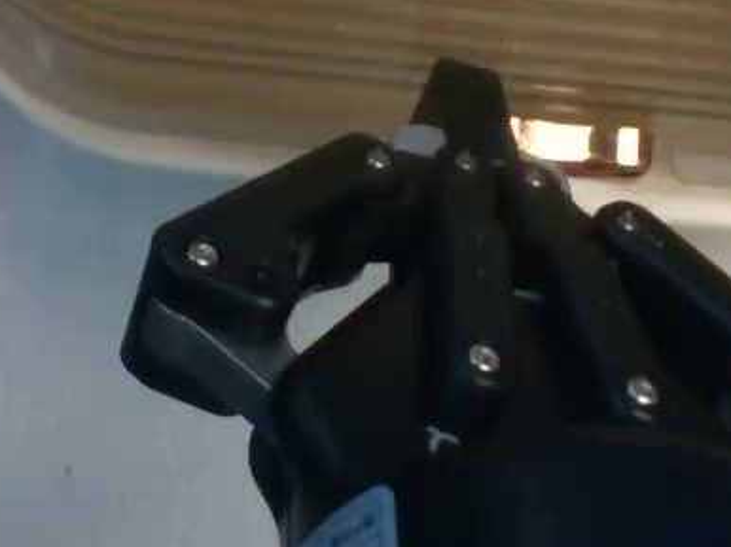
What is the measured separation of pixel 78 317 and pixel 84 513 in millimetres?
87

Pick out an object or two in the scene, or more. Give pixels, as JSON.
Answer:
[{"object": "small copper-coloured lid handle", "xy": [578, 144]}]

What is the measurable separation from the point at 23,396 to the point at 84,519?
0.198ft

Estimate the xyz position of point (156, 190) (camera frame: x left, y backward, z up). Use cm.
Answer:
(8.6, -47.0, 3.4)

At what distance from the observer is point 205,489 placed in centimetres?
49.3

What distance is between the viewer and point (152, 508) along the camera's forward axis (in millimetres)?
495

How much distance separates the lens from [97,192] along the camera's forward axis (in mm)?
470

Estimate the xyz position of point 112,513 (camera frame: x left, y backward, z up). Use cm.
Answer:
(11.0, -49.5, -10.4)

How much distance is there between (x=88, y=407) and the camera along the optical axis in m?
0.486

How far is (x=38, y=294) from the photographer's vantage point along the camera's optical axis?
1.566 feet

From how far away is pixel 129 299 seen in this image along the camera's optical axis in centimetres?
47.8

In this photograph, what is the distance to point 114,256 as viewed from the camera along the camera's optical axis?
0.475m

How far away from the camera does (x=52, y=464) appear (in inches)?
19.31
